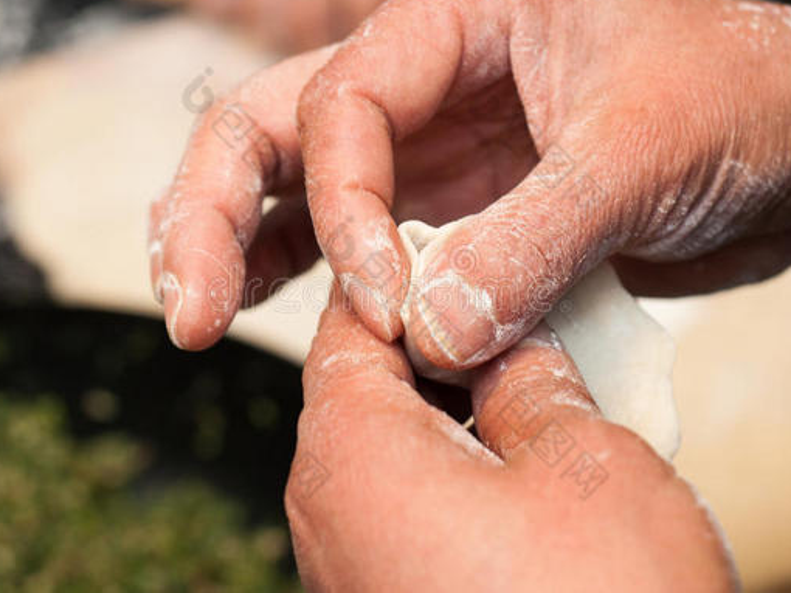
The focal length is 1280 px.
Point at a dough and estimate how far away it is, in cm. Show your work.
Pixel: (594, 345)
Edges: (399, 230), (672, 398)
Size in pixels = sqrt((672 - 399)**2 + (398 - 230)**2) = 321 px
Physical size ~ 6.3 cm
Distance = focal length * physical size / size in pixels = 1280 * 6.3 / 321 = 25.1 cm
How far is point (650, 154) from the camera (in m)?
0.234
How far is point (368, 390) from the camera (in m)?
0.219
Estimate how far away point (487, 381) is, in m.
0.234
